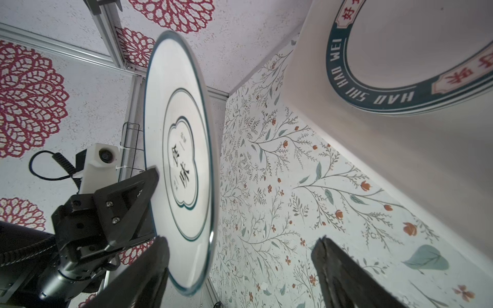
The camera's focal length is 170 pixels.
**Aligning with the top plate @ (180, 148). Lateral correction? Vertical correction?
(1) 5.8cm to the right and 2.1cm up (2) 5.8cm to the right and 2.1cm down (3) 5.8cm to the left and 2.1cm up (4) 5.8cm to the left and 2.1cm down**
3

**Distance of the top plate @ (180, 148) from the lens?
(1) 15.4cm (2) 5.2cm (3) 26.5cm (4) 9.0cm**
1

